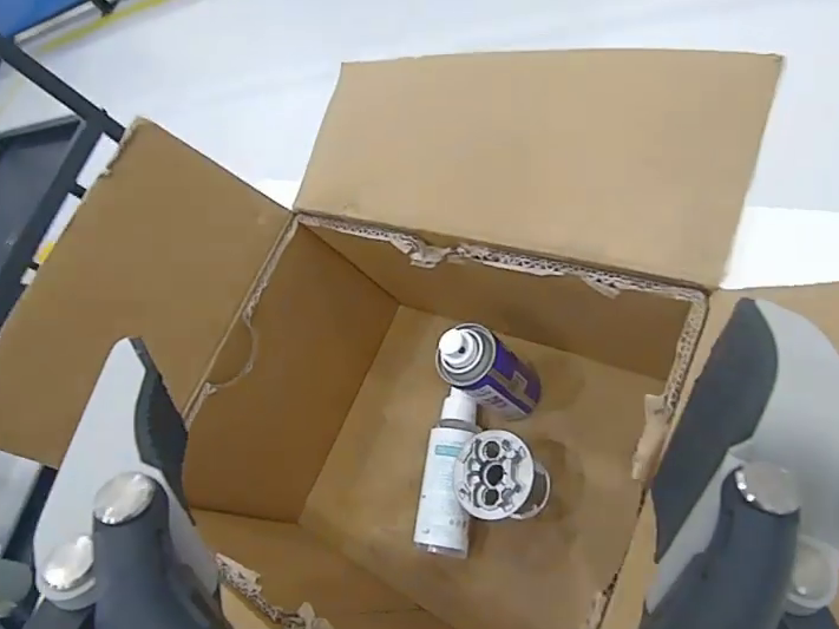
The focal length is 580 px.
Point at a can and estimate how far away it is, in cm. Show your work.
Location: (485, 366)
Endpoints: (470, 396), (504, 345)
Size in pixels = √((504 - 470)² + (396 - 345)²) = 61 px
Physical size ≈ 4.1 cm
Distance from the camera = focal length · physical size / size in pixels = 580 · 4.1 / 61 = 39.0 cm
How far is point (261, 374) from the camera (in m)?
0.435
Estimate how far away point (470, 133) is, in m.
0.345
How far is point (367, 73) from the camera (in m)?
0.410
